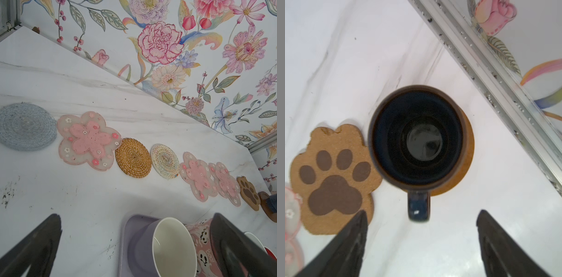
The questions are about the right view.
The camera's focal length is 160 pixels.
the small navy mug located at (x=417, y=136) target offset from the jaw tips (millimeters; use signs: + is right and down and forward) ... (-1, -2, 93)
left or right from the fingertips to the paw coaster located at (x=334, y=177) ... left
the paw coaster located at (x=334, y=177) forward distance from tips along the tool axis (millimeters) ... 82
